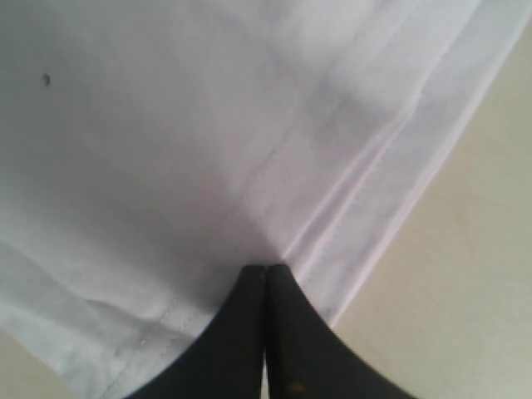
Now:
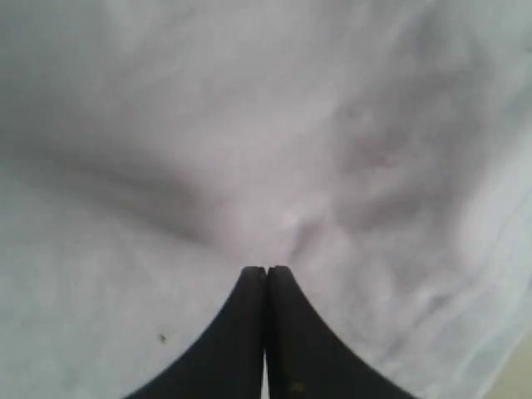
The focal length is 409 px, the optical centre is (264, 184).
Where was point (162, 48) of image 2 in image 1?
out of view
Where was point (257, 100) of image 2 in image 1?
out of view
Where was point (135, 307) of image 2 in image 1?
out of view
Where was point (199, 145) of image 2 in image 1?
out of view
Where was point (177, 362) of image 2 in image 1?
on the gripper
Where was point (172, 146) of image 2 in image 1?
out of view
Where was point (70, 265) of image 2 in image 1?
out of view
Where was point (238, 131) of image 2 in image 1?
out of view
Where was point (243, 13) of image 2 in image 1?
out of view
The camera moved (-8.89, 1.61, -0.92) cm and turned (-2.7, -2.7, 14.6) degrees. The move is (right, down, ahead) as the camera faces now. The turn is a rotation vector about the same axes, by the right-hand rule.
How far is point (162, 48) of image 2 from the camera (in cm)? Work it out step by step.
In image 1: out of view, so can't triangulate
Estimated depth ≈ 13.8 cm
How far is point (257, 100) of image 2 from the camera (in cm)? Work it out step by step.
In image 1: out of view, so can't triangulate
Estimated depth ≈ 13.7 cm
